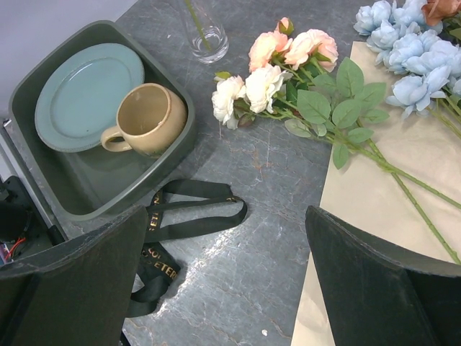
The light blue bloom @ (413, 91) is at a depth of 13.2 inches.
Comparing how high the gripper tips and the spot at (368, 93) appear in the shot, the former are lower.
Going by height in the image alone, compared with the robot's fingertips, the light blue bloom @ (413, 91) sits higher.
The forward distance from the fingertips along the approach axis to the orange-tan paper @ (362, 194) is 5.2 inches.
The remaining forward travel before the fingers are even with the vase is 16.0 inches.
